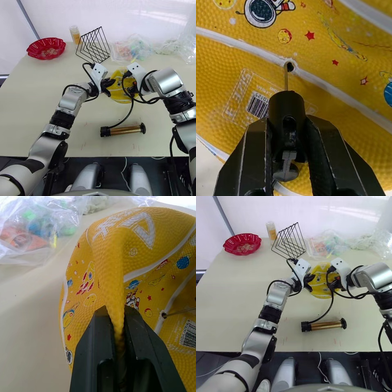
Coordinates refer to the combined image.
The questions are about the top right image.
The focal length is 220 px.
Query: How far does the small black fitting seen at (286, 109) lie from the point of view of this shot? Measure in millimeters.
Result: 94 millimeters, roughly.
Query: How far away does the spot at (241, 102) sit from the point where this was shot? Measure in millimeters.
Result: 123 millimeters.
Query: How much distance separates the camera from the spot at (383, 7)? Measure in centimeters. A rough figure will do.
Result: It's about 7 centimeters away.
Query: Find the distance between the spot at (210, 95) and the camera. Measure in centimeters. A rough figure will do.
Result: I'd estimate 12 centimeters.
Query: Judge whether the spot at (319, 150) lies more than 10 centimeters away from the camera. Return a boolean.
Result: false
